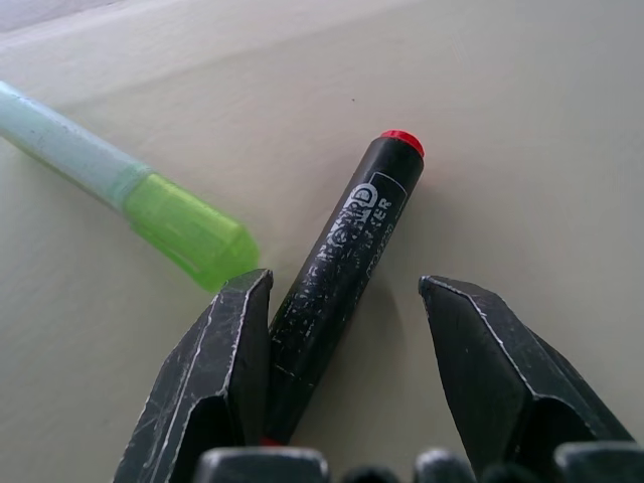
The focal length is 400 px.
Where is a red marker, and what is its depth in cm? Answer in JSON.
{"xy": [342, 272], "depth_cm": 10.1}
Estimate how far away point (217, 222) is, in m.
0.107
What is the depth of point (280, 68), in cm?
14.8
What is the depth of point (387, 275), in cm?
11.9
